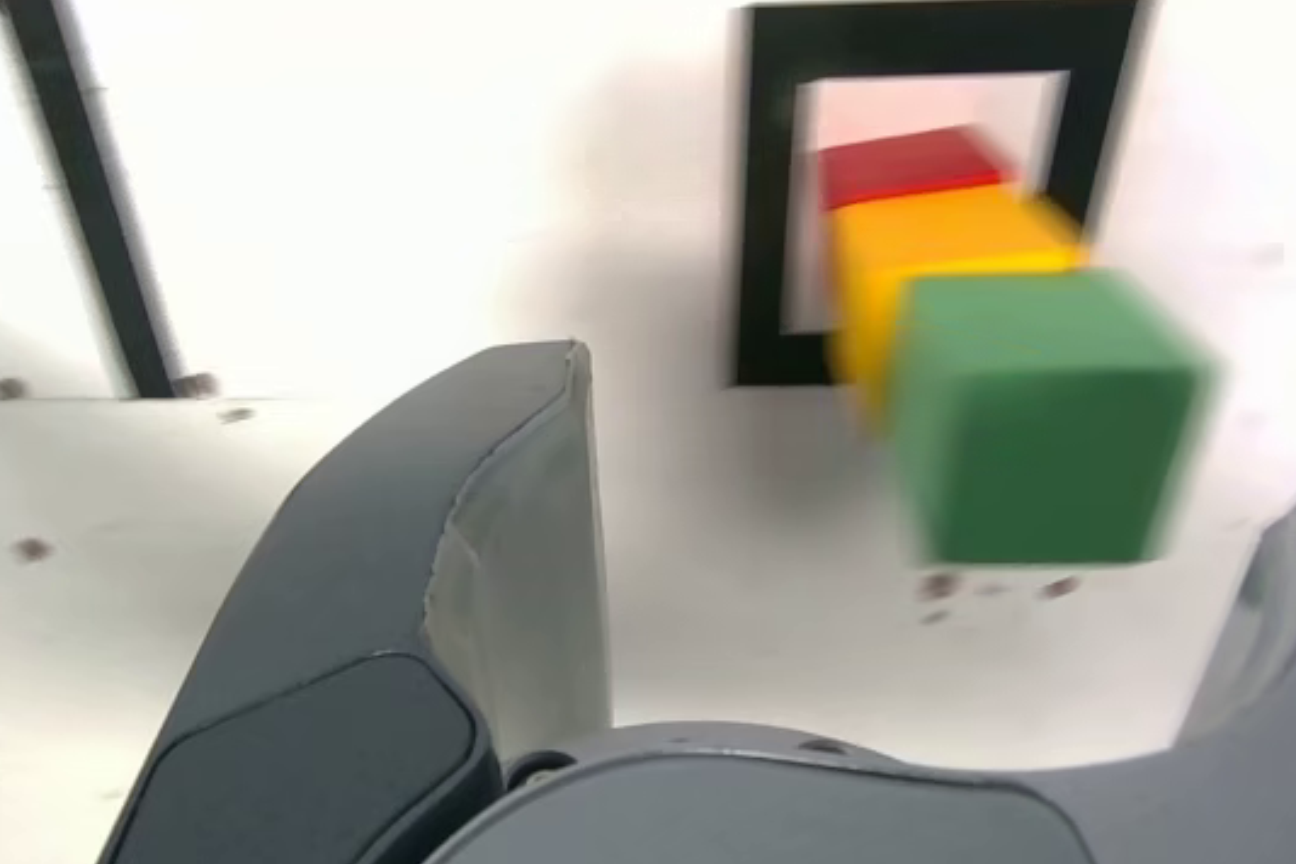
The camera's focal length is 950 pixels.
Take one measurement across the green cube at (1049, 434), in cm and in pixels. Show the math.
Physical span: about 5.1 cm
Opposite edges: (1049, 275), (1049, 564)
Span in pixels = 564 - 275 = 289 px
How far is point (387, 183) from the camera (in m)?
0.258
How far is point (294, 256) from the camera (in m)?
0.271
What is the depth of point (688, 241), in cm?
26.1
